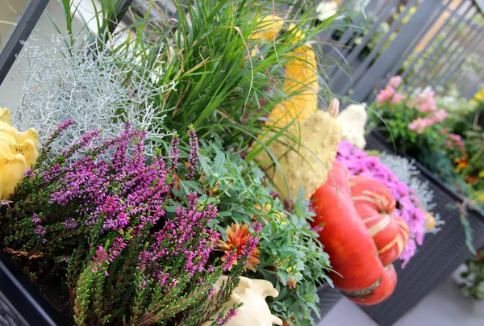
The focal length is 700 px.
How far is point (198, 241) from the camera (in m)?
0.585
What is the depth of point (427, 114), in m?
1.507
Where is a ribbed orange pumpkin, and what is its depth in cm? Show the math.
Position in the image: (351, 241)
Edges: (333, 164), (372, 303)
Size in pixels = √((372 − 333)² + (303 − 164)²) = 144 px
True size ≈ 17.6 cm
Depth = focal length × true size / size in pixels = 700 × 17.6 / 144 = 85.6 cm
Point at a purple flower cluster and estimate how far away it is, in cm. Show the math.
Position in the image: (396, 189)
Edges: (344, 140), (422, 242)
Size in pixels = √((422 − 344)² + (242 − 140)²) = 128 px
True size ≈ 19.9 cm
Depth = focal length × true size / size in pixels = 700 × 19.9 / 128 = 108.8 cm
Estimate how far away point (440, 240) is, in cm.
132.6
